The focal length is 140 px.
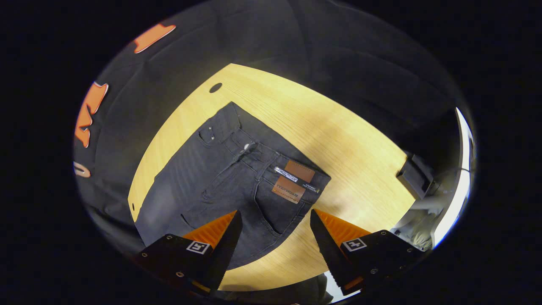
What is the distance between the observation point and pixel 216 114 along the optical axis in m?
0.326

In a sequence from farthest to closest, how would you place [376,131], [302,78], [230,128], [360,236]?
[302,78]
[230,128]
[376,131]
[360,236]

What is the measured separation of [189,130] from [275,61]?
0.561m

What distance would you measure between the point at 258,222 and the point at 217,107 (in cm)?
34.5

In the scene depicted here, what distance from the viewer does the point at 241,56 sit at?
0.456 metres

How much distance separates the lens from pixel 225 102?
1.115ft

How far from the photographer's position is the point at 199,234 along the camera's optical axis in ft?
0.276

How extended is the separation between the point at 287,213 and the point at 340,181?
3.83 inches

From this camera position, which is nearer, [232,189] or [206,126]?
[232,189]

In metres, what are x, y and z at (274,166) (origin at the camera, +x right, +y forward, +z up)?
(0.004, 0.216, -0.020)

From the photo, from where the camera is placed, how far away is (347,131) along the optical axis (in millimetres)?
205

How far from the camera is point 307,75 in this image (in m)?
0.634

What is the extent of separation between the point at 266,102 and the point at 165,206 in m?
0.420

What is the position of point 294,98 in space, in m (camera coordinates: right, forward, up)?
(0.049, 0.267, 0.139)

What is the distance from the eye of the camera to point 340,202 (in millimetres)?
173

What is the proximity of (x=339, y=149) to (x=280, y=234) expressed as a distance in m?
0.178

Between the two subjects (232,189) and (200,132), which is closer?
(232,189)

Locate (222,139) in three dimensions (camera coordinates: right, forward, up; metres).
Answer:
(-0.107, 0.278, 0.040)

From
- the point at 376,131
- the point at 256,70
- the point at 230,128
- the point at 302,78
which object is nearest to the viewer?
the point at 376,131

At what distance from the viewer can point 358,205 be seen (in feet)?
0.530

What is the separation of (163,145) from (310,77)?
82.7cm

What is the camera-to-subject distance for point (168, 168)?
0.318 meters

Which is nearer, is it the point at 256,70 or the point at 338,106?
the point at 338,106
